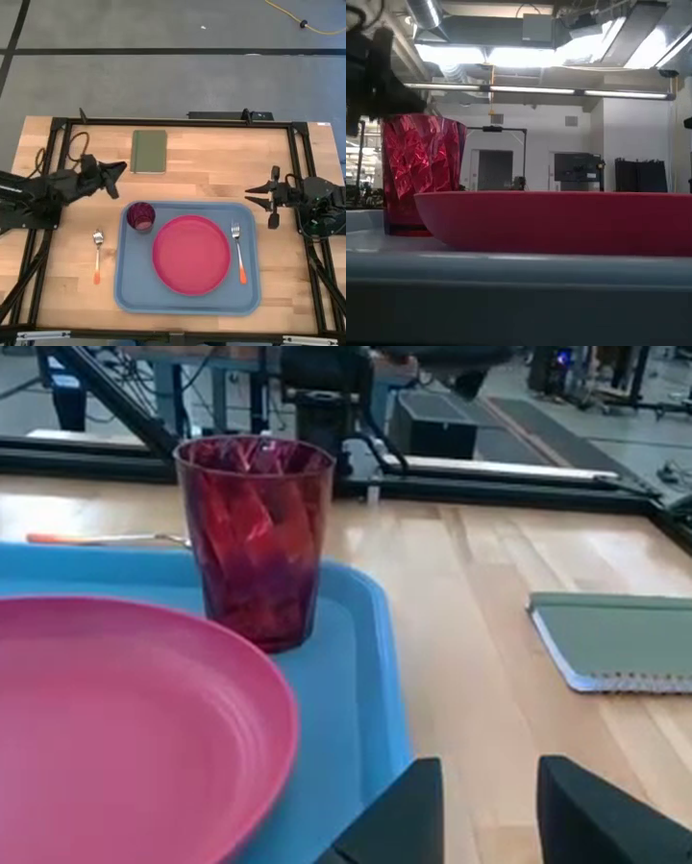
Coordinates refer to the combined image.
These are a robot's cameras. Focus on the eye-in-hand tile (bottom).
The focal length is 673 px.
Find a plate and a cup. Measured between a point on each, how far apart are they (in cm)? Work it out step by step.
Plate: pixel (0, 753), depth ≈ 30.2 cm
Cup: pixel (255, 534), depth ≈ 36.7 cm
Gap in the image plane ≈ 15.0 cm
Depth gap = 36.7 − 30.2 = 6.5 cm
Total distance = √(gap in the image plane² + depth gap²) = √(15.0² + 6.5²) = 16.3 cm
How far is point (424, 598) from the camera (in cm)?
51.1
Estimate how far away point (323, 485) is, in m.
0.374
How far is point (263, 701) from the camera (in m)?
0.332
